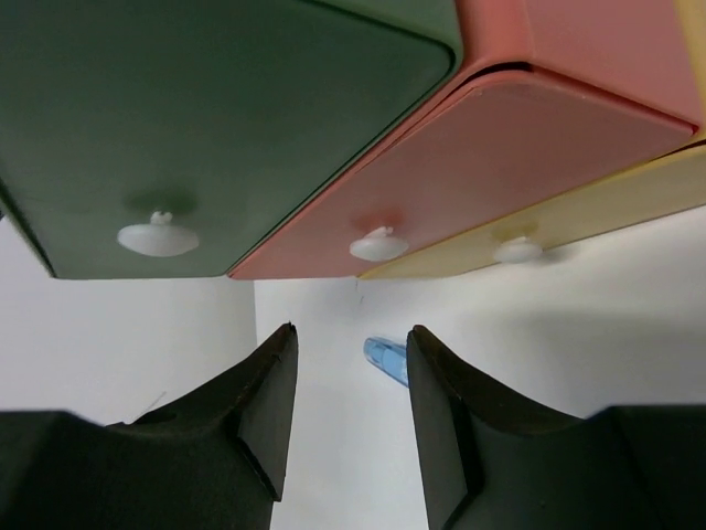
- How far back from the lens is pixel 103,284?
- 67.7 cm.
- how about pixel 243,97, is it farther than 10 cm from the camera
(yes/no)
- No.
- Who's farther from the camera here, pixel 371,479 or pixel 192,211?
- Pixel 371,479.
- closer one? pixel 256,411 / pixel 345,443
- Pixel 256,411.
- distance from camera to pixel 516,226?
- 16.9 cm.
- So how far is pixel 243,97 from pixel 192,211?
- 5.7 cm.
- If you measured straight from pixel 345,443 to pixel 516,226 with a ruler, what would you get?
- 32.3 cm.
